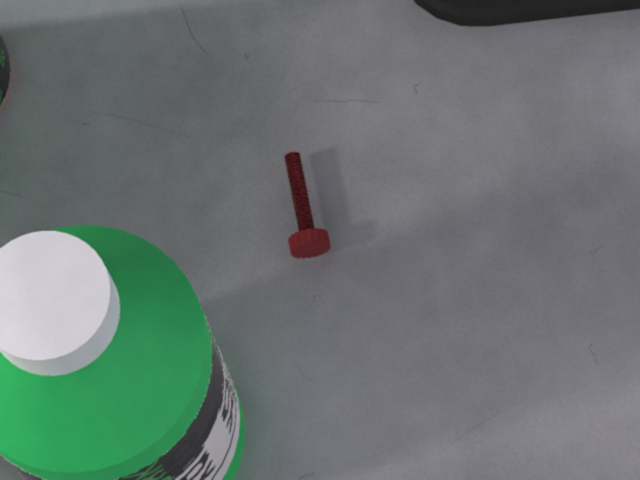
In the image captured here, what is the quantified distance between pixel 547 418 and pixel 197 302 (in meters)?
0.129

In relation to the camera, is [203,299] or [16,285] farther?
[203,299]

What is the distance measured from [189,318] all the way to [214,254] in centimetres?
10.9

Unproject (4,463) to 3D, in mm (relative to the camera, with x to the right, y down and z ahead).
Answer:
(-91, 65, 529)

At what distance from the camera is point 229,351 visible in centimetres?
53.5

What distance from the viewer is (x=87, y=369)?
16.34 inches

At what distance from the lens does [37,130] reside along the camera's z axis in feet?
1.848

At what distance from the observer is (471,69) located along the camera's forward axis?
56.1 cm

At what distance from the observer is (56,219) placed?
0.553 metres

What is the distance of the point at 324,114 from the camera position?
1.833ft

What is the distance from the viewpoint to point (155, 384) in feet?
1.402

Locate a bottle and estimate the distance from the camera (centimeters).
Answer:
(110, 364), 41.8 centimeters

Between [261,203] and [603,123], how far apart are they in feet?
0.347

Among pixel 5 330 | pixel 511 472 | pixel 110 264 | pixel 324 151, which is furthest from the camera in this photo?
pixel 324 151

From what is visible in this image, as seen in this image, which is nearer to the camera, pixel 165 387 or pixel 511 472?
pixel 165 387

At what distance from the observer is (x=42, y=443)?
0.427 meters

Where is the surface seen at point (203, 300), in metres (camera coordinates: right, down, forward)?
(-0.034, 0.018, 0.541)

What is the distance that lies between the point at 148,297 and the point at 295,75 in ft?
0.501
